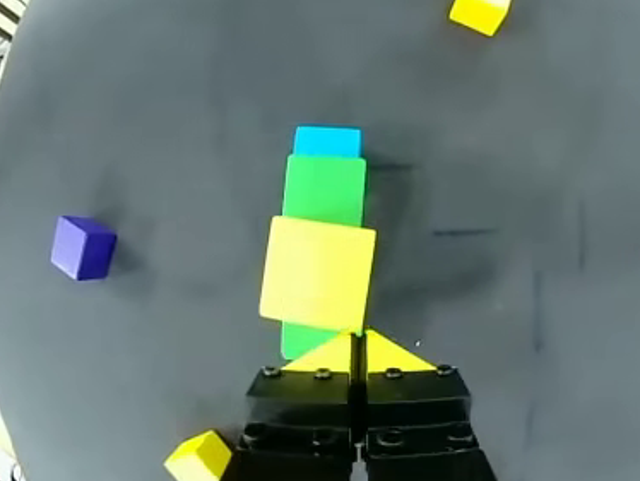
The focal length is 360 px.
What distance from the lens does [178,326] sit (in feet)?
0.660

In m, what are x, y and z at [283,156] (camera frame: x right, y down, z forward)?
(-0.021, -0.045, 0.194)

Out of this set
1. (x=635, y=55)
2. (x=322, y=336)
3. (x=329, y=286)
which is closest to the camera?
(x=329, y=286)

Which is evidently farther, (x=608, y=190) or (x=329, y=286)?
(x=608, y=190)

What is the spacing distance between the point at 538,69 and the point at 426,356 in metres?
0.187

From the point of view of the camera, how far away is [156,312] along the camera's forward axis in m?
0.203

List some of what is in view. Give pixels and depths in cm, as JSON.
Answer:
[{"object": "top yellow cube", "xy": [319, 273], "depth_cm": 10.1}, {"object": "green cubes", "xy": [322, 187], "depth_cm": 13.1}]

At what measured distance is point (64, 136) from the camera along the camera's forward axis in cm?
21.6

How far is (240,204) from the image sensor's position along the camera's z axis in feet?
0.646

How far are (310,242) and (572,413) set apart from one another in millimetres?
209

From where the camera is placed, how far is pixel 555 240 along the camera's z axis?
0.175m

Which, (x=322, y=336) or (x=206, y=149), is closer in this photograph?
(x=322, y=336)

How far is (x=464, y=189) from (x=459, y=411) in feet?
0.465

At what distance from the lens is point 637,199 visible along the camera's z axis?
0.166m

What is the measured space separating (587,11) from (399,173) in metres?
0.199

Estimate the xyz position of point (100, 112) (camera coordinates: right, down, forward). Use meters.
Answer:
(-0.160, -0.085, 0.212)

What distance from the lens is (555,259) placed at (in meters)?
0.175

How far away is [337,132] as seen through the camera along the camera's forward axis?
0.161 metres
